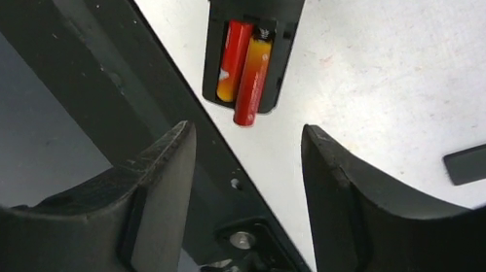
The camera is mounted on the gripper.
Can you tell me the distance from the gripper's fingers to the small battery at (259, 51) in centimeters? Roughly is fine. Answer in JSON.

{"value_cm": 3}

